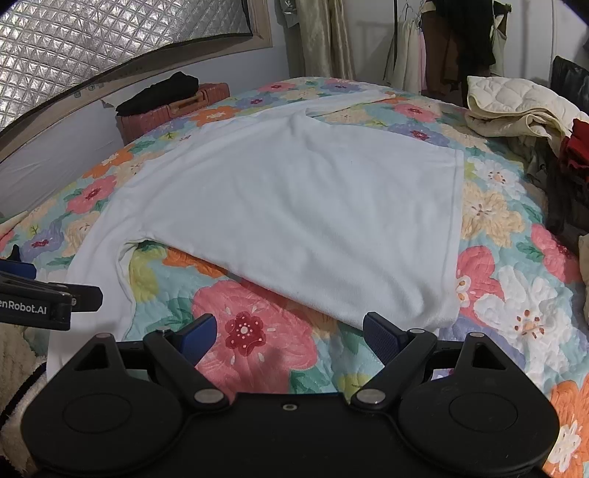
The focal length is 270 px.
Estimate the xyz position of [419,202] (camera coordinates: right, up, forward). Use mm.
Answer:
(207, 83, 396)

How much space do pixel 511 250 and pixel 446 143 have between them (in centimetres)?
35.1

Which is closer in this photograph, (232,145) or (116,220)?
(116,220)

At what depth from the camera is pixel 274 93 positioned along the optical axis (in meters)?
0.927

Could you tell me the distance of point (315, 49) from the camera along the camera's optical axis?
1.226m

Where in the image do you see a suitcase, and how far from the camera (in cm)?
[177, 107], 86.6 cm

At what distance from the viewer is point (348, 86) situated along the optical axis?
942mm

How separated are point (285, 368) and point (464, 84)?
137.9 centimetres

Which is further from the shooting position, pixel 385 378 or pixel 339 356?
pixel 339 356

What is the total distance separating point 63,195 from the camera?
583mm

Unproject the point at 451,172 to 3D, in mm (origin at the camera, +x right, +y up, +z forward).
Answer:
(311, 157, 441)

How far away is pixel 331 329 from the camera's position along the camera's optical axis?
28.1 cm

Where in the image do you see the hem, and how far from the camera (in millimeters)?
(455, 221), 354 millimeters

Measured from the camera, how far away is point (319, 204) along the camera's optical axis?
1.318 ft

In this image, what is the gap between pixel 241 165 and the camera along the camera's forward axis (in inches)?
20.26

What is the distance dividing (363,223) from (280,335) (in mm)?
199

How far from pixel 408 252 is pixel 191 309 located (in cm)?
28.1

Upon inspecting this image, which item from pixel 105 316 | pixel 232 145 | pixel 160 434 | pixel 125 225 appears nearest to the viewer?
pixel 160 434

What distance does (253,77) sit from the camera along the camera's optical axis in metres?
1.367
